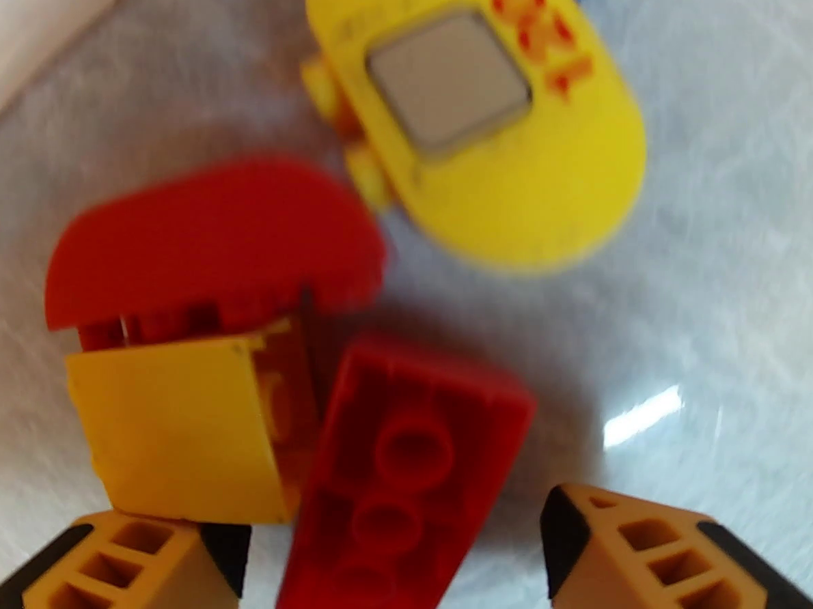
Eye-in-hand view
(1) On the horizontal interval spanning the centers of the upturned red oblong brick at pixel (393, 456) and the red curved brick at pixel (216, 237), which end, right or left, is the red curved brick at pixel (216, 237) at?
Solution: left
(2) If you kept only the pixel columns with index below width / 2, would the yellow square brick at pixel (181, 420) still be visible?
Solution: yes
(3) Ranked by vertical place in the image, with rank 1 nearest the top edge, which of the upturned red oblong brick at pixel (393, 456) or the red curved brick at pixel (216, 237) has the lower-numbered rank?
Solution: the red curved brick
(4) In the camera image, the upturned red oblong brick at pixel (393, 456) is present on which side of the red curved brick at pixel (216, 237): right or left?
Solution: right
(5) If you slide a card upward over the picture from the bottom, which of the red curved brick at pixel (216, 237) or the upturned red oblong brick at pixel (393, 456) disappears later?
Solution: the red curved brick
